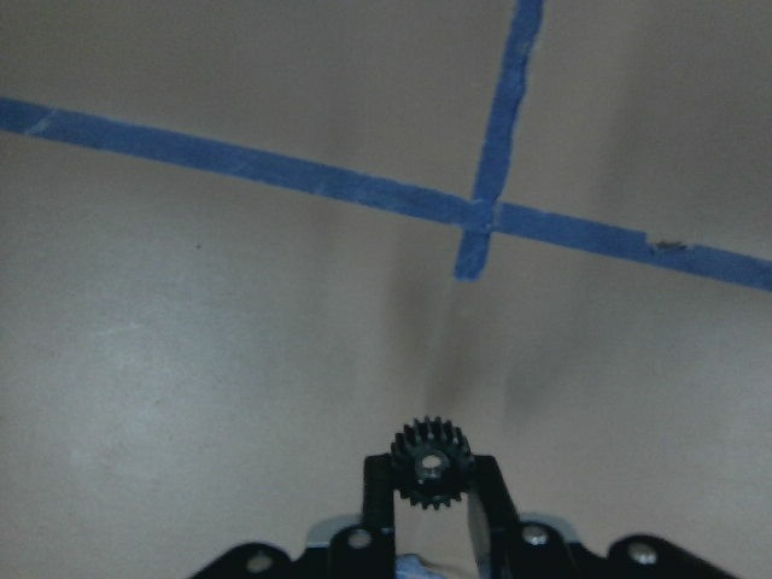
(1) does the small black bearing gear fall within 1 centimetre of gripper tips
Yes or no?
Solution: No
